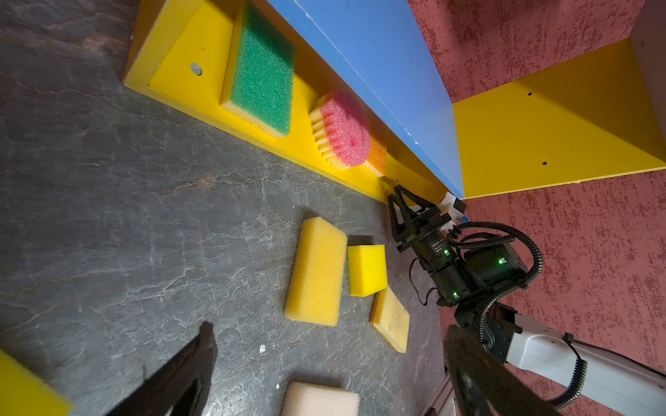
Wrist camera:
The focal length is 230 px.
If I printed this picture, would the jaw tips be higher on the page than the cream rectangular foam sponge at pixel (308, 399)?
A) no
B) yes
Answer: B
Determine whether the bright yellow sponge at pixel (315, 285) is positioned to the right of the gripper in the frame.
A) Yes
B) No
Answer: B
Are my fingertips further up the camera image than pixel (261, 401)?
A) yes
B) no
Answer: A
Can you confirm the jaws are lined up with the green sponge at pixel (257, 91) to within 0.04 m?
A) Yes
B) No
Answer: B
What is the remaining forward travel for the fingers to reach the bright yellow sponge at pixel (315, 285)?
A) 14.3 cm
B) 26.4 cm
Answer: A
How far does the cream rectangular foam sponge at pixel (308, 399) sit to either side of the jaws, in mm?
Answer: left by 20 mm
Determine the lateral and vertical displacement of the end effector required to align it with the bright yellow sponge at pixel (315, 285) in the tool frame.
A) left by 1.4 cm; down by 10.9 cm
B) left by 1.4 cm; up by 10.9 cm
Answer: A
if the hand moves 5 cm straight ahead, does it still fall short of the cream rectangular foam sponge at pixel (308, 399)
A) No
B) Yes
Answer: B
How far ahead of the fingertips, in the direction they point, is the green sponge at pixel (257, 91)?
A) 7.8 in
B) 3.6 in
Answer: A
